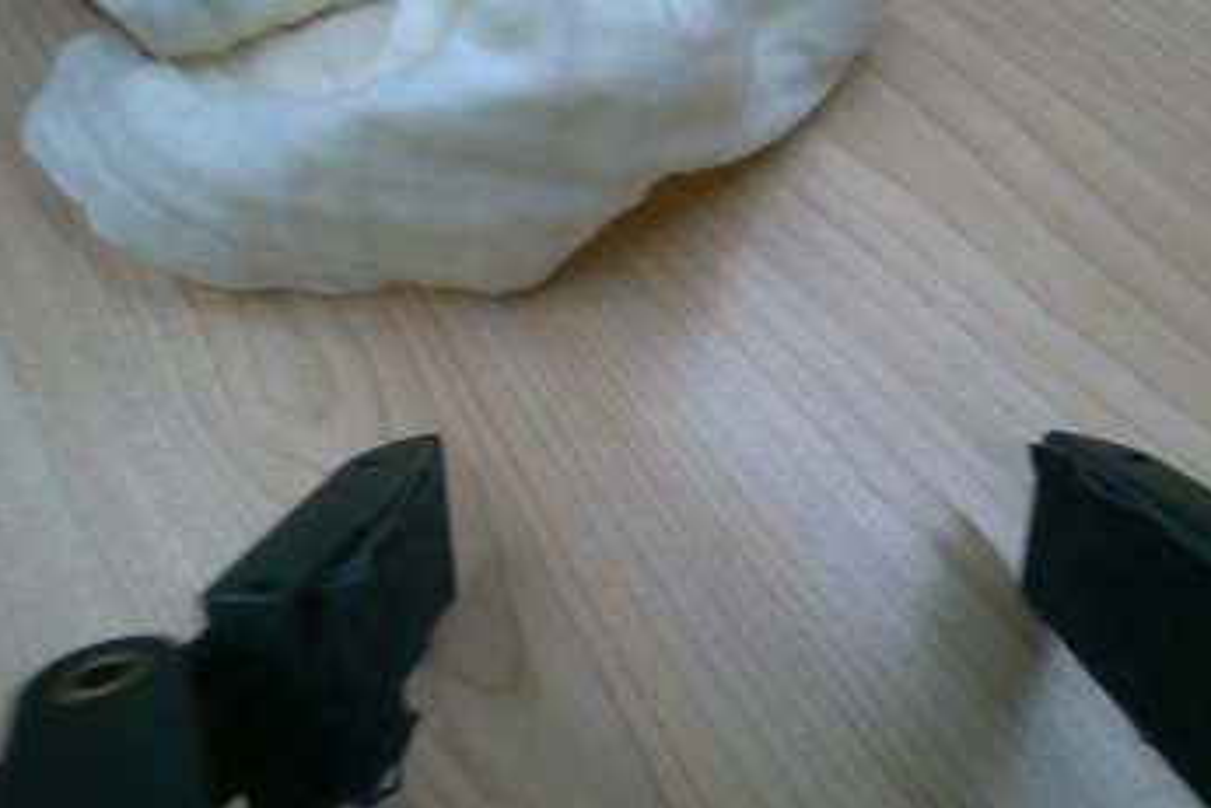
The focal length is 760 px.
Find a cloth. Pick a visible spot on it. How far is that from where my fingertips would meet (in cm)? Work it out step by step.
Where the fingertips would meet: at (730, 463), depth ≈ 11.2 cm
Cloth: at (456, 159), depth ≈ 10.1 cm
Forward = object depth − fingertip depth = 10.1 − 11.2 = -1.1 cm
Right of the fingertips ≈ -3.7 cm
Down from the fingertips ≈ -4.1 cm
Total distance = √(forward² + right² + down²) = √((-1.1)² + (-3.7)² + (-4.1)²) = 5.6 cm
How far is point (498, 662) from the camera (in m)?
0.10
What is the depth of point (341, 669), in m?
0.06
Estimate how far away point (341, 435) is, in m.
0.11
